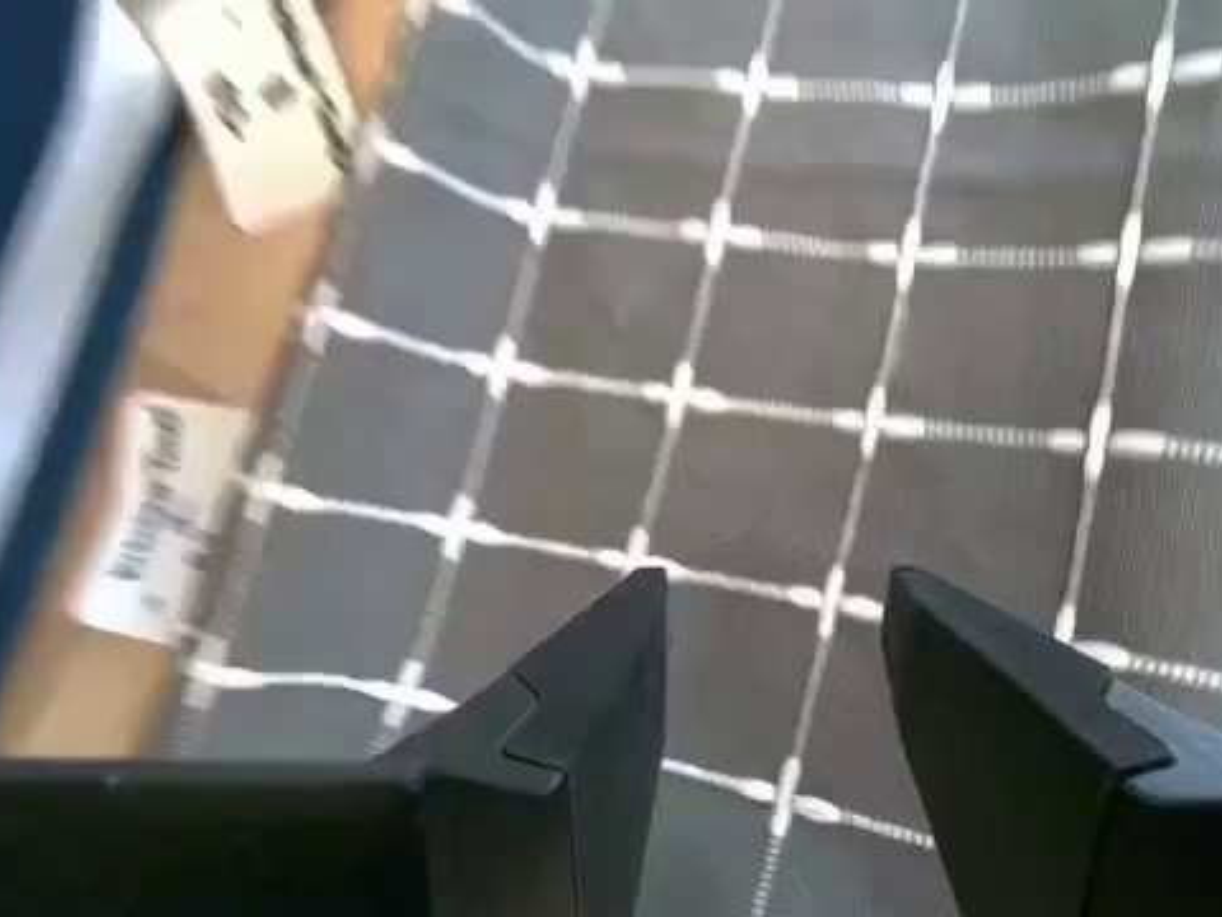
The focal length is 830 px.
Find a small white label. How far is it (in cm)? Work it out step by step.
Location: (187, 434)
Edge pixels: (130, 634), (191, 400)
Span in pixels = sqrt((191 - 130)^2 + (634 - 400)^2) = 242 px
Physical span ≈ 5.0 cm
Depth = focal length * physical span / span in pixels = 830 * 5.0 / 242 = 17.1 cm
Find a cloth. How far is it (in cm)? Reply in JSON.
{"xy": [831, 289], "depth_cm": 15.9}
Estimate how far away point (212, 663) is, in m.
0.166
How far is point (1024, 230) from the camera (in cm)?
15.4
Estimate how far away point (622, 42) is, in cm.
17.2
